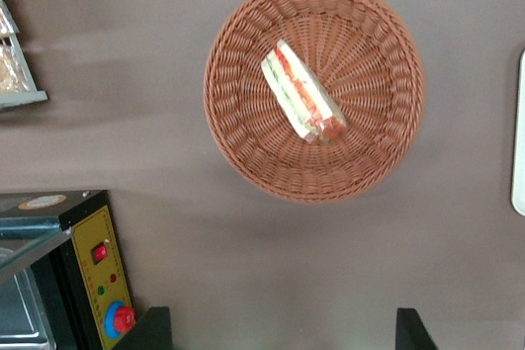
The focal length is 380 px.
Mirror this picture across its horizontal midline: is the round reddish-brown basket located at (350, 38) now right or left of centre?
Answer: right
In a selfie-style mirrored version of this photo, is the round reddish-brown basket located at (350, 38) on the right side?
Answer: no
